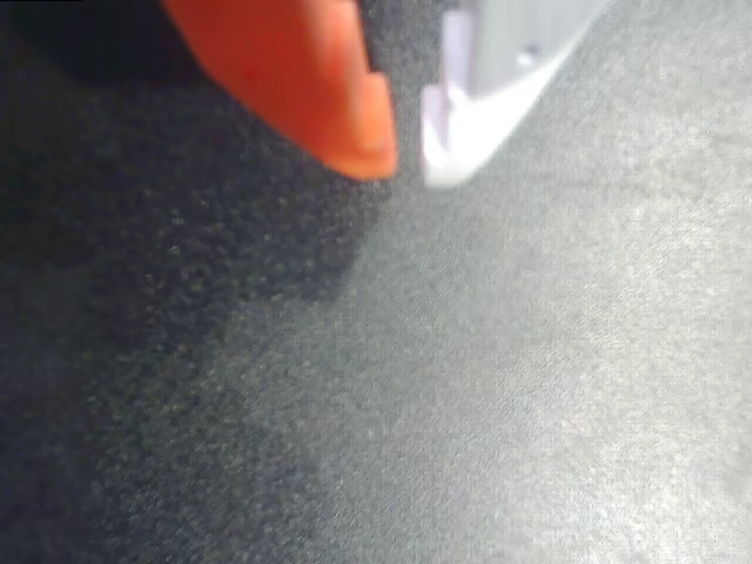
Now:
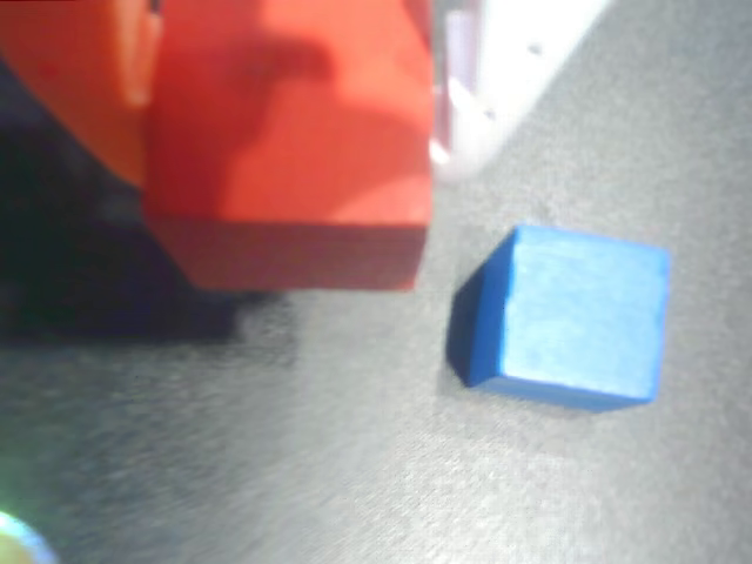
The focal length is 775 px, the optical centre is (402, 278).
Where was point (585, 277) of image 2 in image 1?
out of view
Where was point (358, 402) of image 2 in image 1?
out of view
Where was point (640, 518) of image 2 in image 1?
out of view
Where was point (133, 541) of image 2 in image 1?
out of view
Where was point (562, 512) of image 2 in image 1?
out of view
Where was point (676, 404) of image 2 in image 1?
out of view
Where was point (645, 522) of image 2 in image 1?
out of view
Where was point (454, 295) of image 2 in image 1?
out of view
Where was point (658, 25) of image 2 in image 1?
out of view
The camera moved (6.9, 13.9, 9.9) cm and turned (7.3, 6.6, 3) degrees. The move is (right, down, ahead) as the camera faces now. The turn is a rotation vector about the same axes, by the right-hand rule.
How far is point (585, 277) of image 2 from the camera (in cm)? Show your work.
Match in image 1: out of view, so can't triangulate
Depth by eye ≈ 12.4 cm
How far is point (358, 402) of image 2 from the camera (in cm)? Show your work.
Match in image 1: out of view, so can't triangulate
Depth by eye ≈ 14.5 cm
